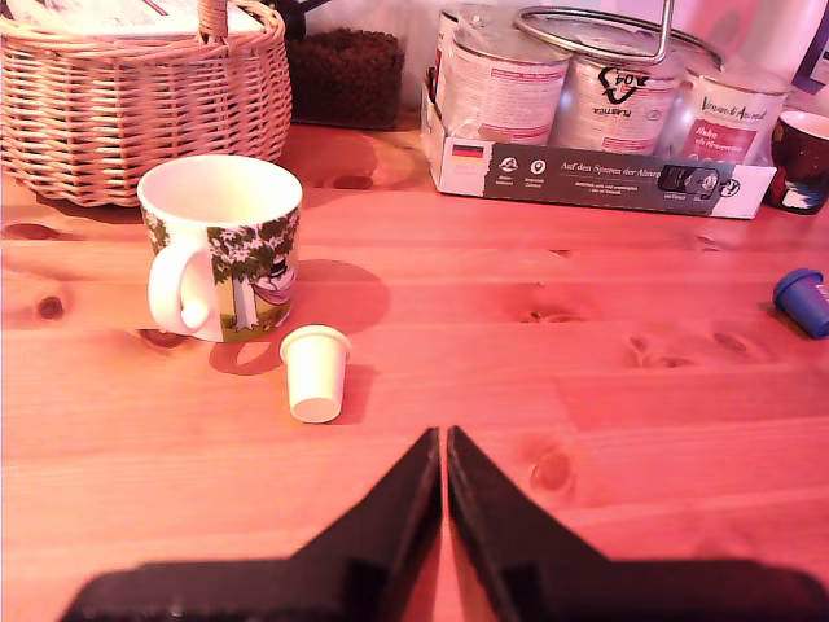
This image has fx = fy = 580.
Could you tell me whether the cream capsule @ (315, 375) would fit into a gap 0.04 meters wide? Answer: yes
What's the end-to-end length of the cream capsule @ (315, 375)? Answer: Estimated 0.05 meters.
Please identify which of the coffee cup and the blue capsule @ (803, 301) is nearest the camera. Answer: The coffee cup is nearer.
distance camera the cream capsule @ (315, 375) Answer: Maybe 0.28 meters.
